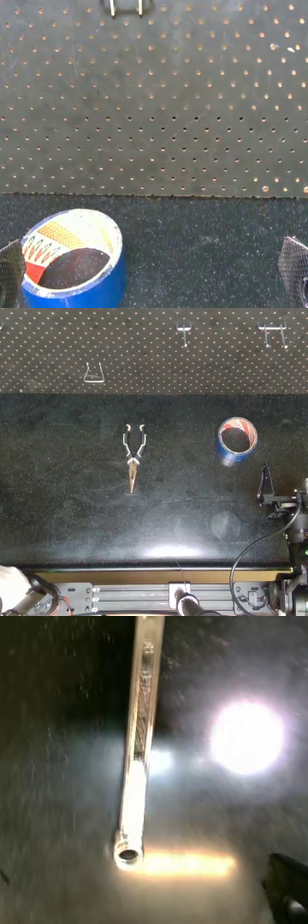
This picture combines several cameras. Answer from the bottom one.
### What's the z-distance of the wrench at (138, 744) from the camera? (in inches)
6.0 inches

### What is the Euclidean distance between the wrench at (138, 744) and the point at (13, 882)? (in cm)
13.5 centimeters

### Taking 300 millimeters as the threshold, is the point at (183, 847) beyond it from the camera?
no

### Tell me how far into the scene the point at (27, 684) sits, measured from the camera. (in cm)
13.6 centimeters

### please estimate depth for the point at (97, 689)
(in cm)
14.0 centimeters

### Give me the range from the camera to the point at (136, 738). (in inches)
5.9 inches

